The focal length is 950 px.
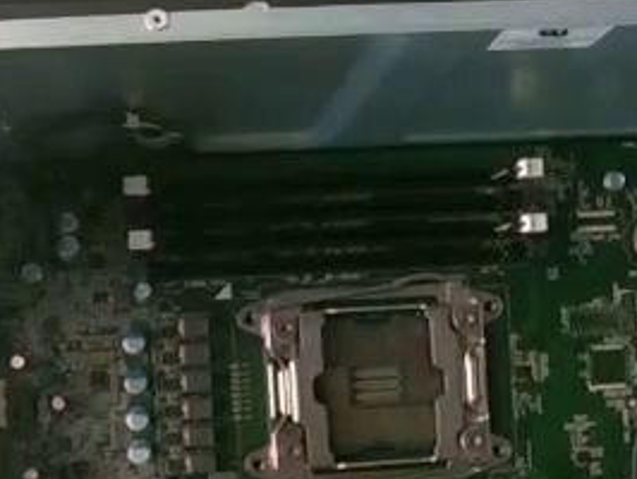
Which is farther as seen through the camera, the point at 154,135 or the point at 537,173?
the point at 537,173

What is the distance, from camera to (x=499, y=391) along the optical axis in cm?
37.4

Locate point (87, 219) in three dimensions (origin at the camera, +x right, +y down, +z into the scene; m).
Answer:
(-0.088, -0.008, 0.357)

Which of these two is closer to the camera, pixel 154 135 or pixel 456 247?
pixel 154 135

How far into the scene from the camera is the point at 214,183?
14.39 inches

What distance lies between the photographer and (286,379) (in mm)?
355

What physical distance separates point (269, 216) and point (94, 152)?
71 mm

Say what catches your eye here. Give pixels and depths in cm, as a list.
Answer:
- green motherboard [592, 360]: 38.2 cm
- empty processor socket [374, 384]: 36.3 cm

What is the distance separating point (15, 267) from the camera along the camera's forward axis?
35.0 cm

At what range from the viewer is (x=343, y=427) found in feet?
1.176

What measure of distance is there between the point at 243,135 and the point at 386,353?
0.099 metres

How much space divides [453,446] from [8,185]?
197 millimetres

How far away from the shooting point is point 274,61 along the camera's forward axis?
10.78 inches

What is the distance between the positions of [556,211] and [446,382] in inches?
3.19

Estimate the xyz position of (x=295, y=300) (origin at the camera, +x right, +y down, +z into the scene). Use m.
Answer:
(-0.009, 0.024, 0.364)

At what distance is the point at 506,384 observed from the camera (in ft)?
1.230

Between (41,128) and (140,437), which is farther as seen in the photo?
(140,437)

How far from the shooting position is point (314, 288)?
36.6 cm
